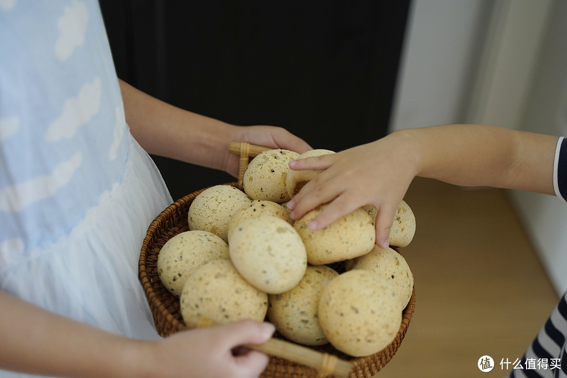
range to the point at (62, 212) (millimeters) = 571
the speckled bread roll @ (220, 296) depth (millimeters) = 549
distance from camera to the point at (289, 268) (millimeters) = 556
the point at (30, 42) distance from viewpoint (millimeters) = 531
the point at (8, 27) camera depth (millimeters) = 520
